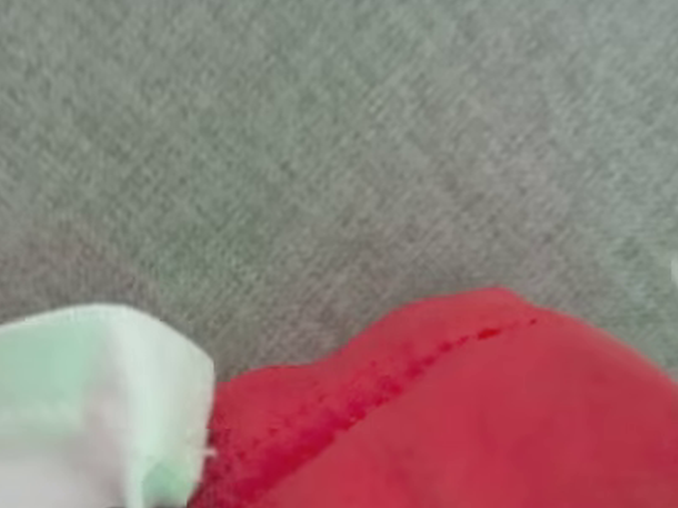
The point at (323, 335) — depth? Tell me briefly.
0.116 metres.
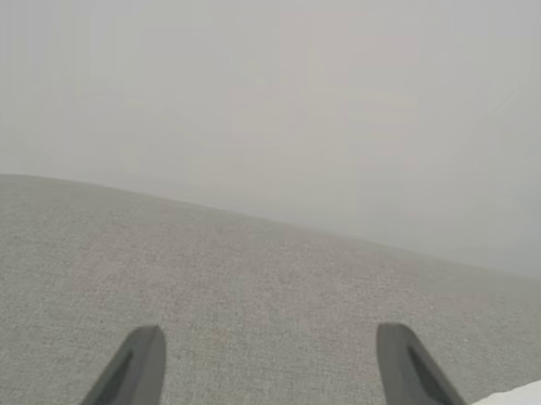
The point at (185, 139) — depth? Tell me briefly.
0.740 metres.
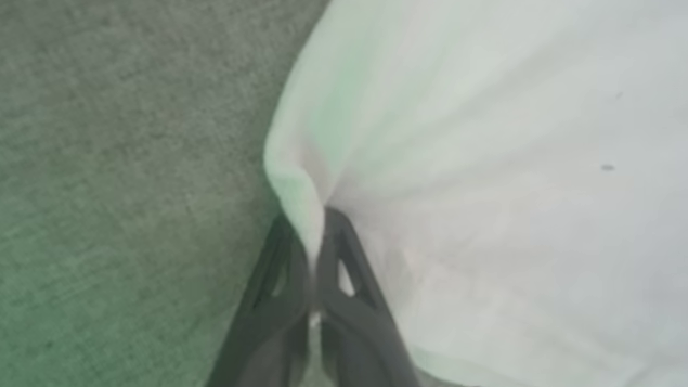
The point at (539, 197) — depth? Tell me briefly.
0.110 metres.
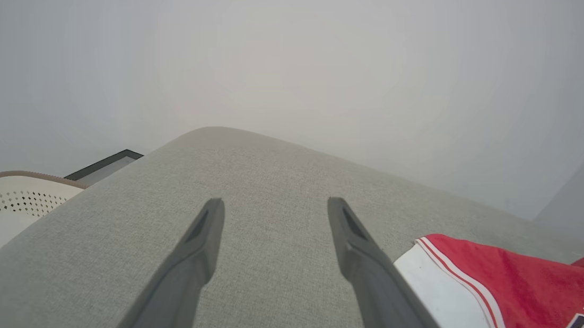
The point at (278, 157) — depth? Tell me briefly.
0.472 metres.
